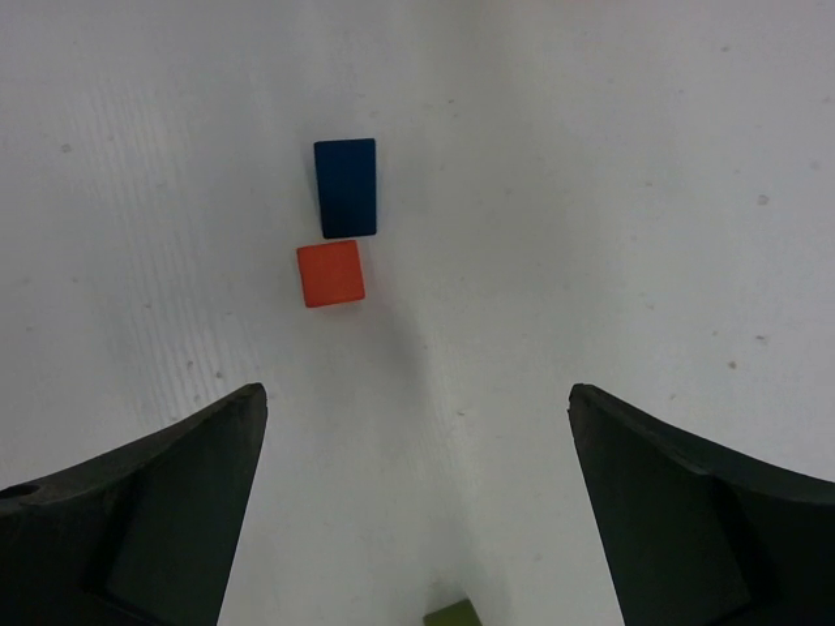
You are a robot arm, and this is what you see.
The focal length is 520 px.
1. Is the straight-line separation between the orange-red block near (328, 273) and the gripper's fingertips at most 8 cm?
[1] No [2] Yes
[1] No
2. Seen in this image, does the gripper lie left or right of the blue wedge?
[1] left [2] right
[2] right
